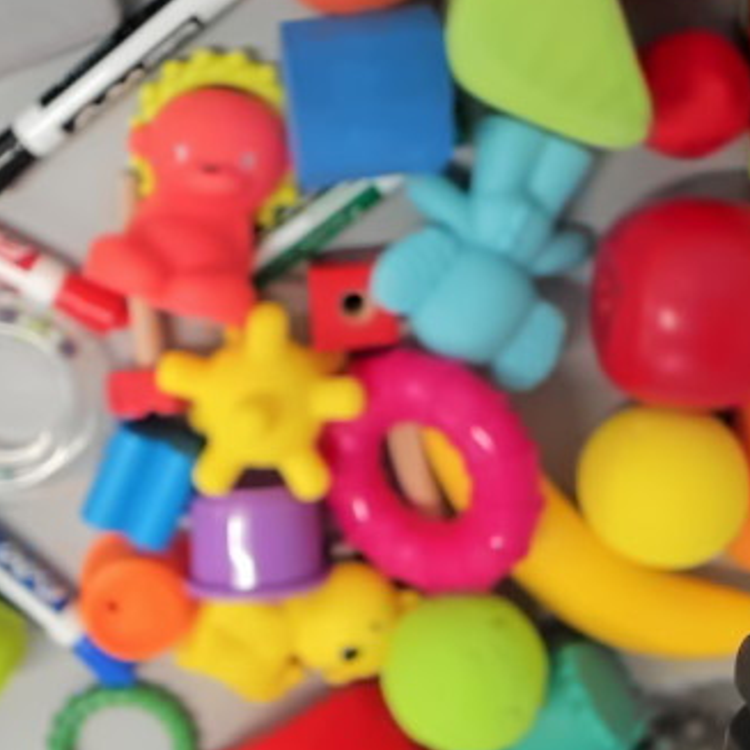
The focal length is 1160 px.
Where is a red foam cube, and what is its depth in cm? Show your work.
Position in the image: (345, 317)
Edges: (352, 259), (357, 348)
Apparent size = √((357 - 352)² + (348 - 259)²) = 89 px
Actual size ≈ 3.3 cm
Distance from the camera = focal length × actual size / apparent size = 1160 × 3.3 / 89 = 43.0 cm
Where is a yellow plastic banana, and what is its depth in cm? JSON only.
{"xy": [661, 615], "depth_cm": 45.1}
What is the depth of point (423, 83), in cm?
36.5
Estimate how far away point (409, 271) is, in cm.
40.6
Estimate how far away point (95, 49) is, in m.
0.410
